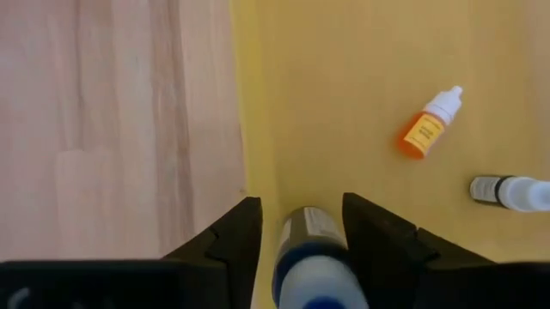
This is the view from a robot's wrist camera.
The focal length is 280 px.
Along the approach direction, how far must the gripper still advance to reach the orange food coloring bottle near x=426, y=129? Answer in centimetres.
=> Approx. 6.2 centimetres
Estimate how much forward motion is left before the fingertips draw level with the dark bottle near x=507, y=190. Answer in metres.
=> Approx. 0.032 metres
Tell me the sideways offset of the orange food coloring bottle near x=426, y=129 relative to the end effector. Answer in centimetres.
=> 7.7 centimetres to the right
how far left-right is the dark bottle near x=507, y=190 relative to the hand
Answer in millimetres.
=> 109 millimetres to the right
